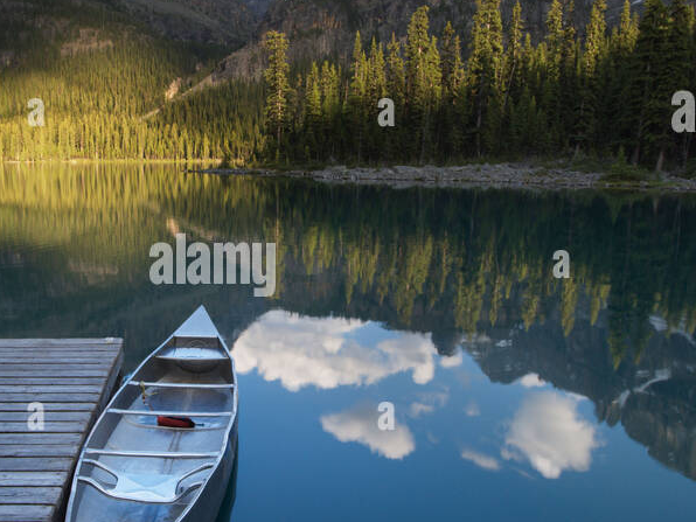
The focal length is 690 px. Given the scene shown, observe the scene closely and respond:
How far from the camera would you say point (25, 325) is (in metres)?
22.4

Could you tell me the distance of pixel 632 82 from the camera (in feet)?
260

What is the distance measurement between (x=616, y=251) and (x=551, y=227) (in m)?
9.14

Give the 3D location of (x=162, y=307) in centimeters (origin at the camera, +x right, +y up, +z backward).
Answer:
(-720, -181, -2584)

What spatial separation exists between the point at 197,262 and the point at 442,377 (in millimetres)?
18106

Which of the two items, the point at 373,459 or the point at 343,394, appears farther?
the point at 343,394

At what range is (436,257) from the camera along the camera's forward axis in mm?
36822

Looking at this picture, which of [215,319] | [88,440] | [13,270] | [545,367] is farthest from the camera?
[13,270]

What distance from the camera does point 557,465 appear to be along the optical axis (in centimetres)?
1451

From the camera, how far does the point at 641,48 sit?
78.5 m

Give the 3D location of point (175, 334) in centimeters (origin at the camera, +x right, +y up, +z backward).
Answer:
(-398, -169, -1533)

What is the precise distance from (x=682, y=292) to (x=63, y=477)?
2660cm

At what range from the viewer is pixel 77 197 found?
6718cm

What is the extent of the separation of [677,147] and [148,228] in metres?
57.1

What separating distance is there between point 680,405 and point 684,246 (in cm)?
2491

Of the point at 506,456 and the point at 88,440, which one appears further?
the point at 506,456

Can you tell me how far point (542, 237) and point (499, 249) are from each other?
17.8 feet

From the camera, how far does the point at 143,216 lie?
52.2 meters

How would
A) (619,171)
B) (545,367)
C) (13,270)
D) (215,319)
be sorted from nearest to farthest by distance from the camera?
(545,367)
(215,319)
(13,270)
(619,171)

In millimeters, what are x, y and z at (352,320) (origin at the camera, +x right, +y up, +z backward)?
(0, -2177, -25060)

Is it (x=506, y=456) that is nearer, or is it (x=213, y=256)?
(x=506, y=456)

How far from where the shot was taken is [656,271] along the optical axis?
112ft

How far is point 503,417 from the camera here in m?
16.8
